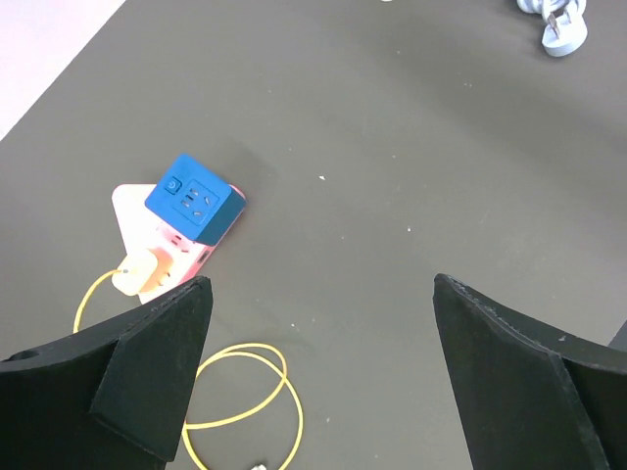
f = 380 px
> Which is closer to where the photo was taken from, the blue socket cube at [191, 201] or the surface at [430, 96]?
blue socket cube at [191, 201]
> Depth reading at the surface at [592, 259] in metres? A rough figure will do. Leave out the unit.
0.34
> Estimate the distance from the camera to the surface at [598, 126]. Give it in metres. A rough figure will do. Leave out the unit.
0.37
> Depth estimate for the surface at [194, 442], please. Give it in metres. A rough figure will do. Leave out the unit.
0.37
> Quick check: how far is the blue socket cube at [191, 201] from the surface at [598, 126] in metres? A rough figure will do. Leave out the unit.
0.39
> Camera-to-surface at [438, 216] range in metres? A rough figure will do. Leave out the unit.
0.38
> Give me the depth of the surface at [159, 261]. Give it in metres. A rough figure will do. Leave out the unit.
0.35
